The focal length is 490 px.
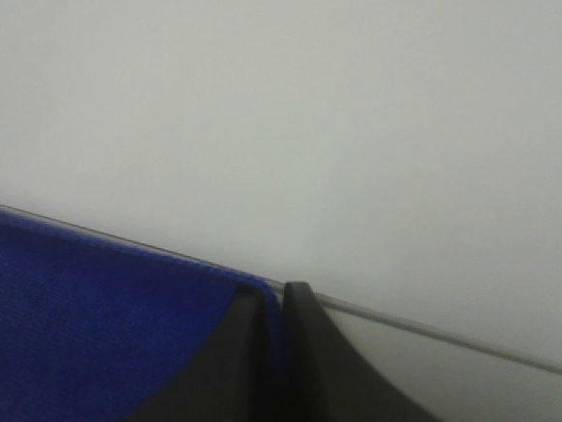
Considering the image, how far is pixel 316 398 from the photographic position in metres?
0.074

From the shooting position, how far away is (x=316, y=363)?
0.082 meters

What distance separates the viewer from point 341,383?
0.077m

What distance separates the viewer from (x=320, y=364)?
82 mm

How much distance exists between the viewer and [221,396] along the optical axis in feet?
0.237

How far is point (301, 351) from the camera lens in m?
0.090

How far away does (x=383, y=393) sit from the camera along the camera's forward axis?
0.075 m

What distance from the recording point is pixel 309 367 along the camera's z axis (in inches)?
3.26

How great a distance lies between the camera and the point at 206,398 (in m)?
0.072
